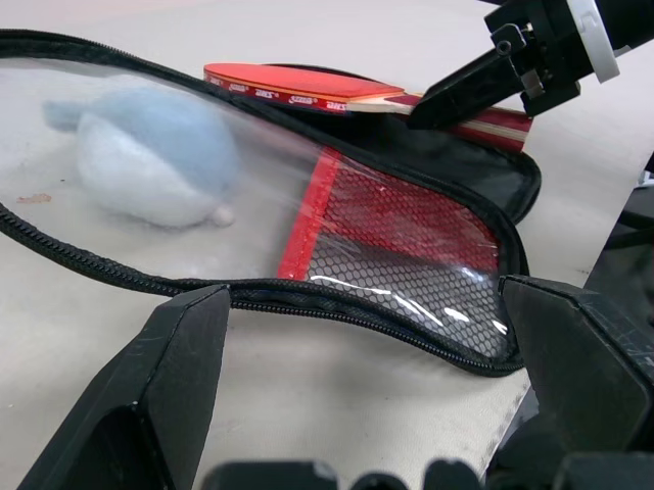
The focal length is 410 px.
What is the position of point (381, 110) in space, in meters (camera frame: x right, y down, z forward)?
(0.034, -0.086, 0.255)

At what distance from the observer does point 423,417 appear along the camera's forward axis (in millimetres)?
154

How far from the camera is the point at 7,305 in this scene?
0.555 ft

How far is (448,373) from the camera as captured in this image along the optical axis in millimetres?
167

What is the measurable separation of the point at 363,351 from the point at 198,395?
3.95 inches

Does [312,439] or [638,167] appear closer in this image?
[312,439]

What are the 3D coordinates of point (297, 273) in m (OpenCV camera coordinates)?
(-0.012, 0.011, 0.161)

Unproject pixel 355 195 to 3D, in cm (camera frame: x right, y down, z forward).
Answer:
(1.4, -2.6, 20.9)

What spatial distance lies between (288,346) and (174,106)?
0.120 m

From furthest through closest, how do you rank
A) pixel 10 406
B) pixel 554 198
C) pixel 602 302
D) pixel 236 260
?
1. pixel 554 198
2. pixel 236 260
3. pixel 10 406
4. pixel 602 302

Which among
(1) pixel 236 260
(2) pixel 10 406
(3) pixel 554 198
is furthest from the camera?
(3) pixel 554 198

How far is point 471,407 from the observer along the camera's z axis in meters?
0.158

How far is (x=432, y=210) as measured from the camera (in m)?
0.222

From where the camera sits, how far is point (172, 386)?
6.7 centimetres

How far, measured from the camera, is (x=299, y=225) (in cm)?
18.3

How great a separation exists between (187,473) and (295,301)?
63 millimetres

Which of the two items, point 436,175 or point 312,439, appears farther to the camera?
point 436,175

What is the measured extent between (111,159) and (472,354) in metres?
0.175

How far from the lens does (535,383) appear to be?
88 mm

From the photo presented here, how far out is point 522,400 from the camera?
0.161 m

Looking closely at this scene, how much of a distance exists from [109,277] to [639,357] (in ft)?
0.388

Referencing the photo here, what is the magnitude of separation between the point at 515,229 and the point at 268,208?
135mm

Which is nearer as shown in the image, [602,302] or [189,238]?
[602,302]
